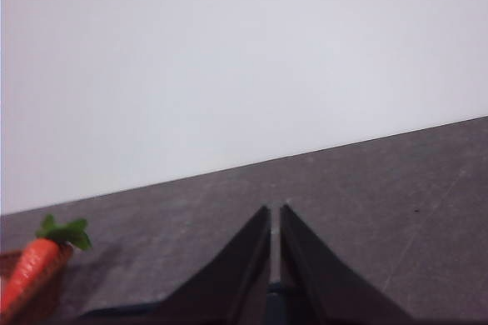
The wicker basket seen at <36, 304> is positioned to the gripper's left.
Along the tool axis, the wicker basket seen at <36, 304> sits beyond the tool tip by 206 mm.
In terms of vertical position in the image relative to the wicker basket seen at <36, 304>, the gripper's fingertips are further up.
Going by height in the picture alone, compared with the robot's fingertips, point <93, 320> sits lower.
